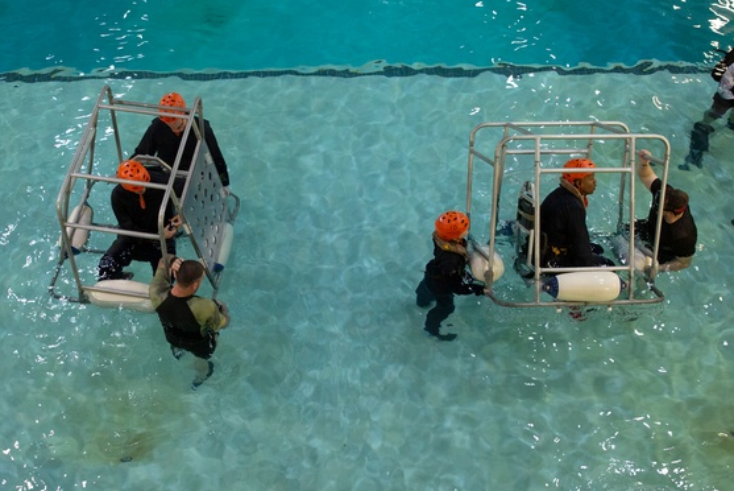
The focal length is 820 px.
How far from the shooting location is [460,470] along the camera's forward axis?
695 centimetres

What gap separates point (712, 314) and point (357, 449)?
12.2 ft

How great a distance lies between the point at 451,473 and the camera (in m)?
6.93

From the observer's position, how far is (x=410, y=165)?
30.7ft

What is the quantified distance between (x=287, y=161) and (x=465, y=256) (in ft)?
9.60

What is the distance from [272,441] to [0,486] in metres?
2.34

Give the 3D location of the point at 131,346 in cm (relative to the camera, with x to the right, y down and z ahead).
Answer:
(-224, 95, 756)

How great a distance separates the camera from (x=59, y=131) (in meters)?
9.58

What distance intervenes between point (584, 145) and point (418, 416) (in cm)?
405

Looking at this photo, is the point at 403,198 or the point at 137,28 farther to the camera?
the point at 137,28

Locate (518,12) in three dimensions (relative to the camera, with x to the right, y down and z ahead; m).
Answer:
(2.02, -3.12, 11.64)

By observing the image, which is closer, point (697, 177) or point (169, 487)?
point (169, 487)

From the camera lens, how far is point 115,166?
930cm

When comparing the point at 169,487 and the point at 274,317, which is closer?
the point at 169,487

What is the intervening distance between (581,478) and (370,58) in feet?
20.1

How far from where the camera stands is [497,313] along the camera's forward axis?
801 cm

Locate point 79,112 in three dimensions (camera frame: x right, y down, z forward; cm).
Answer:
(-348, -160, 982)

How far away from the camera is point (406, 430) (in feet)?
23.6

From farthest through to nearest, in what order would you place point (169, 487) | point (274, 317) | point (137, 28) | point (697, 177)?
point (137, 28), point (697, 177), point (274, 317), point (169, 487)

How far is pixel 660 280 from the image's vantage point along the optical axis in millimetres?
8354

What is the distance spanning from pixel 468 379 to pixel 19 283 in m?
4.54

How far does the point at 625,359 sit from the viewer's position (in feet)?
25.5

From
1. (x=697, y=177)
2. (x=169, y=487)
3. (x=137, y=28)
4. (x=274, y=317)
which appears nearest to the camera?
(x=169, y=487)
